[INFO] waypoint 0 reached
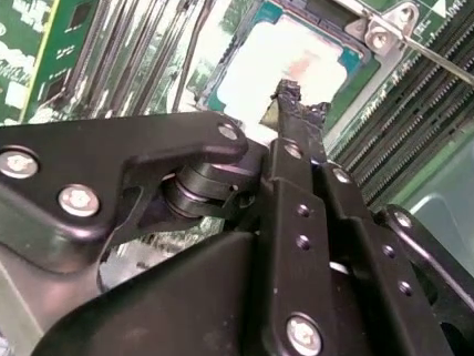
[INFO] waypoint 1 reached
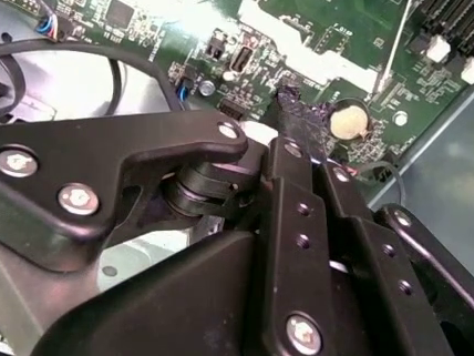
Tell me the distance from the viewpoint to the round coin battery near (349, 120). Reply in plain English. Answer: Roughly 8.7 inches from the viewpoint.
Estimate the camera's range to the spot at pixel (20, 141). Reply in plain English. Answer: I'd estimate 3.0 inches.
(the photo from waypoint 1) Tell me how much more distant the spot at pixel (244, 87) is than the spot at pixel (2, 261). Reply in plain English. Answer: My estimate is 5.9 inches.
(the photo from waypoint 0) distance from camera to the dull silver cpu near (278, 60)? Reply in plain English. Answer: About 6.7 inches from the camera.
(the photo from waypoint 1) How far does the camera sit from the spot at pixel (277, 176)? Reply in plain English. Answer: Roughly 4.1 inches from the viewpoint.
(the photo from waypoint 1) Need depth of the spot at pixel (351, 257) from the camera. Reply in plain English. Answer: 3.8 inches, roughly.
